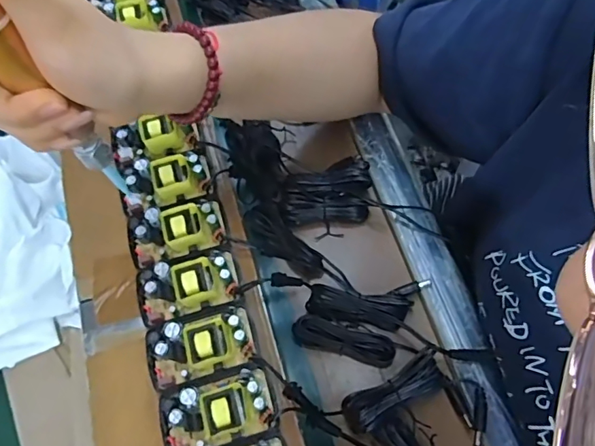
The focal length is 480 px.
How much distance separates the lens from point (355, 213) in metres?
0.404

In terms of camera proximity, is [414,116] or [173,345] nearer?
[173,345]

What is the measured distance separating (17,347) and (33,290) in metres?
0.046

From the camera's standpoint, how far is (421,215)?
0.400 m

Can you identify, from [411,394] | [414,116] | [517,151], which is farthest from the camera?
[414,116]

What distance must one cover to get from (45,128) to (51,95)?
0.022 m

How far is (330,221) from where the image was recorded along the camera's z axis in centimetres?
41.4

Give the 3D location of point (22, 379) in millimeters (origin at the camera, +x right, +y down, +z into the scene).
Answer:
(-199, 113, 360)

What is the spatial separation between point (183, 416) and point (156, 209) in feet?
0.456

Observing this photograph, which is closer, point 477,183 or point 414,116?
point 477,183

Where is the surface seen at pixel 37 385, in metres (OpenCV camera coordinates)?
(-0.189, 0.118, 0.362)

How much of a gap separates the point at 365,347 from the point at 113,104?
0.769ft

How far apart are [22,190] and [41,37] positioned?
0.206 metres

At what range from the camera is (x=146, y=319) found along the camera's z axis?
33.0cm

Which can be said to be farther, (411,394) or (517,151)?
(411,394)

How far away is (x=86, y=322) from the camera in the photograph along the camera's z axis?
33.9 cm

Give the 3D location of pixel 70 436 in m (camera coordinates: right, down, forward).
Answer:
(-0.164, 0.155, 0.358)

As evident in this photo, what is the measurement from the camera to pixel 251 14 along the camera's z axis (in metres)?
0.509

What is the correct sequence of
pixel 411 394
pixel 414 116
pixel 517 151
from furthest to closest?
1. pixel 414 116
2. pixel 411 394
3. pixel 517 151

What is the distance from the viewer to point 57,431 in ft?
1.170

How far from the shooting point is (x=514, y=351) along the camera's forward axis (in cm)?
32.2

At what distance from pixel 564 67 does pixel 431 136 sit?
14.8 cm

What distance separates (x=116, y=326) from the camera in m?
0.336
